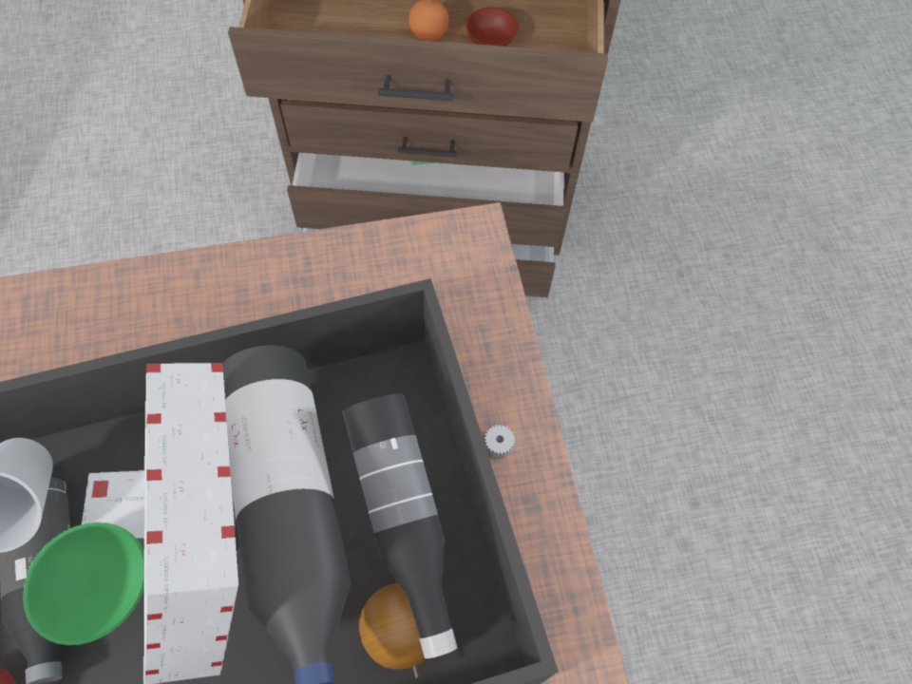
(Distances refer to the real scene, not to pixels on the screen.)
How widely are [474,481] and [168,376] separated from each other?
0.318 metres

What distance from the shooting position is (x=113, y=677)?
788mm

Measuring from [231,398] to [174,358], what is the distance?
0.338 ft

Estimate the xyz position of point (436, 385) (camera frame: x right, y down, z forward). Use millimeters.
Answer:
(-22, 49, 932)

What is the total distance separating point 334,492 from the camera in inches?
34.41

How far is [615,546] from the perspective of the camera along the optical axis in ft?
5.079

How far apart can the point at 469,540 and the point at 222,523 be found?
0.317m

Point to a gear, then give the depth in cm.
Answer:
(501, 436), 89.4 cm

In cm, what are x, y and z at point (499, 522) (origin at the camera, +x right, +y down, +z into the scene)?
(3.9, 16.4, 74.5)

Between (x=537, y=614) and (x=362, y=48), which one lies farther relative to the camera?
(x=362, y=48)

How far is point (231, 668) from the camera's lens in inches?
31.25

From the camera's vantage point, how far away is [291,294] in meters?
0.986

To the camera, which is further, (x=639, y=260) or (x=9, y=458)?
(x=639, y=260)

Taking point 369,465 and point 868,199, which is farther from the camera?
point 868,199

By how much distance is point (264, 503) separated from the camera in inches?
27.64

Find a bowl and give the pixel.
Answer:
(85, 583)

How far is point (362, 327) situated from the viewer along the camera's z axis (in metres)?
0.886

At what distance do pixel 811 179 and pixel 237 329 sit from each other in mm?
1591

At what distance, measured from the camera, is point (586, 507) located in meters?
1.581
